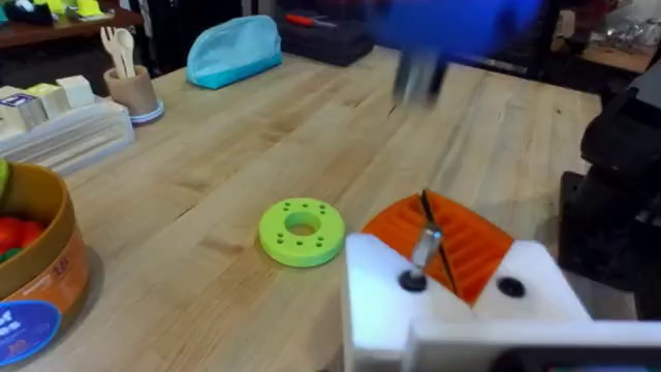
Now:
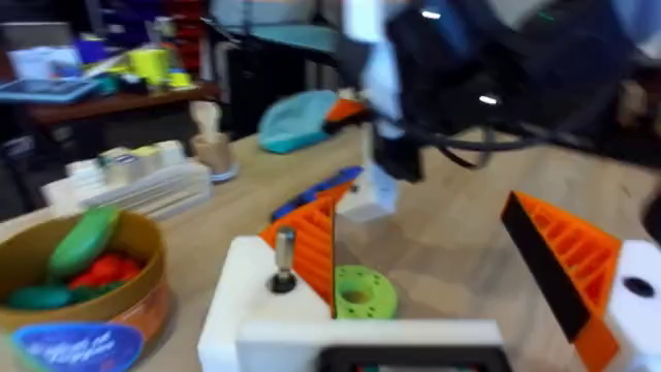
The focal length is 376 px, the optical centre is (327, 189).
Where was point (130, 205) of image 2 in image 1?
[31, 156]
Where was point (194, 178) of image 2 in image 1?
[110, 120]
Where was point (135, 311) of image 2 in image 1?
[41, 282]
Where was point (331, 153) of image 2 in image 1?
[268, 86]
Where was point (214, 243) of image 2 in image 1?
[141, 193]
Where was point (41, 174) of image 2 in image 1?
out of view
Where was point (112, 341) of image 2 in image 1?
[16, 319]
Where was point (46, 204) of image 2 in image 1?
out of view
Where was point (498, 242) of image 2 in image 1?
[444, 170]
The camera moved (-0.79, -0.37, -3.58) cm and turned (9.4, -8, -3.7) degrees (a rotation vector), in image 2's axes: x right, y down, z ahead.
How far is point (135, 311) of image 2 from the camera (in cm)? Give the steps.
In image 1: (41, 282)
Lens distortion: small
With the camera's turn undone = (41, 282) rotated by (-9.4, 8, 3.7) degrees = (98, 322)
Disparity in x = 98 - 135 = -37 px
Pixels from centre = 98 - 327 = -229 px
Depth = (focal length * move right - pixels from centre * move ahead) / disparity = (376 * (-0.79) - (-229) * (-3.58)) / (-37) = (-297.04 - 819.82) / (-37) = -1116.86 / (-37) = 30.2 cm
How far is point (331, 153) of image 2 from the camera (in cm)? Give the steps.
In image 1: (268, 86)
Lens distortion: small
With the camera's turn undone = (268, 86) rotated by (-9.4, 8, 3.7) degrees = (327, 149)
Disparity in x = 327 - 331 = -4 px, too small to triangulate
Estimated depth: about 77.2 cm
